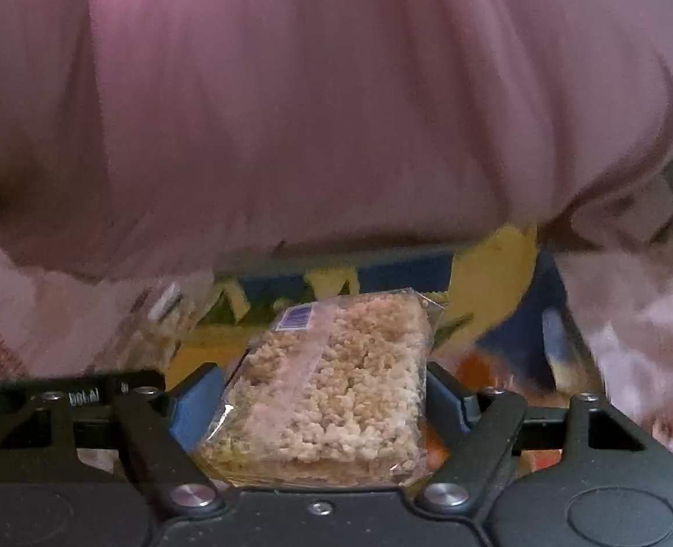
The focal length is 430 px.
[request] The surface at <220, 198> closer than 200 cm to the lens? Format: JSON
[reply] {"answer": true}
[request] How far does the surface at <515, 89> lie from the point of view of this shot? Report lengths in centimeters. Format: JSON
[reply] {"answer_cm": 38.1}
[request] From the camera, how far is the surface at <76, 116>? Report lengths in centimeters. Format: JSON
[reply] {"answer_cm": 64.6}
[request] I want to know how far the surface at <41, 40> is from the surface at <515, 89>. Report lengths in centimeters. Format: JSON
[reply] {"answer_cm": 76.9}
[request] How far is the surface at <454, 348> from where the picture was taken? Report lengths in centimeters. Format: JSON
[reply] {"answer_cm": 33.3}
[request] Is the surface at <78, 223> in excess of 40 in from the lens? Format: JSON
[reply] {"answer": false}
